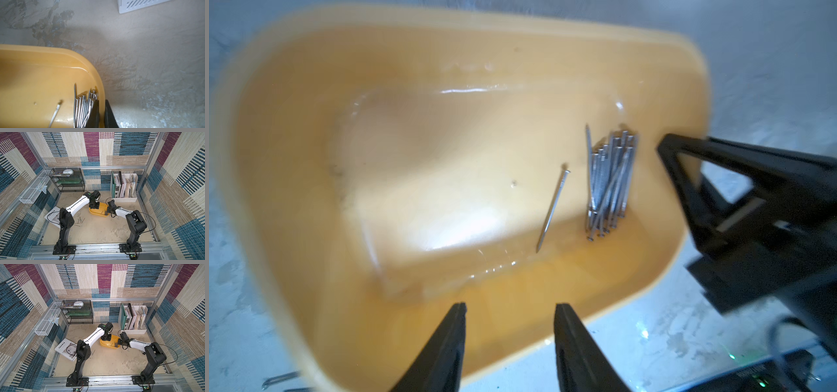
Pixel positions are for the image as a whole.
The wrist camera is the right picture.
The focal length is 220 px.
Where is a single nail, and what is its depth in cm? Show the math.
Position in the image: (552, 210)
Edge pixels: (535, 250), (567, 169)
Apparent size = sqrt((567 - 535)**2 + (250 - 169)**2) = 87 px
Physical size ~ 7.6 cm
Depth = focal length * physical size / apparent size = 220 * 7.6 / 87 = 19.2 cm
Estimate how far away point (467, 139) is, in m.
0.167
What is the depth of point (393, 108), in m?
0.147
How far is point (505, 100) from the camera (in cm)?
16.6
